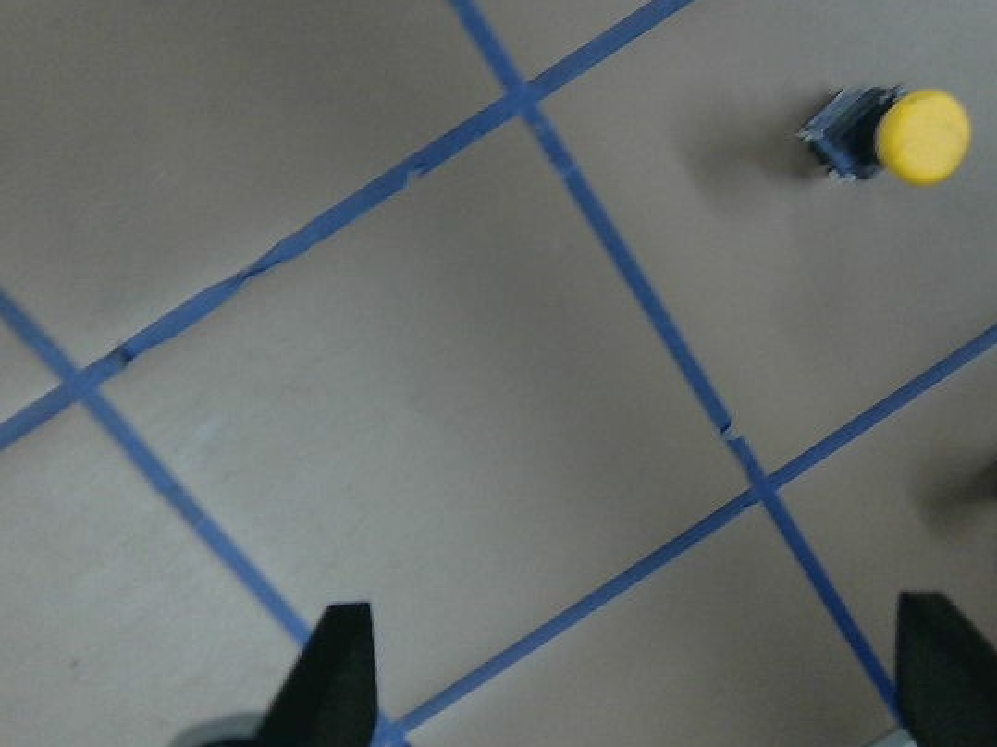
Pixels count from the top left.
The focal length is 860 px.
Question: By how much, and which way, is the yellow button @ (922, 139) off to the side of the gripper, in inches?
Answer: 5.1 in to the right.

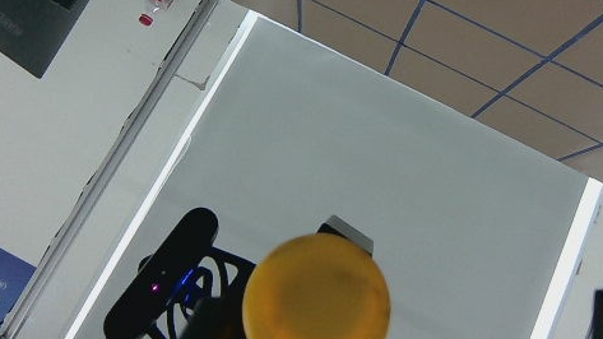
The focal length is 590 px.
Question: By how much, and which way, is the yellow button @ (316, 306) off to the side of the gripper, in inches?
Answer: 1.0 in to the left.

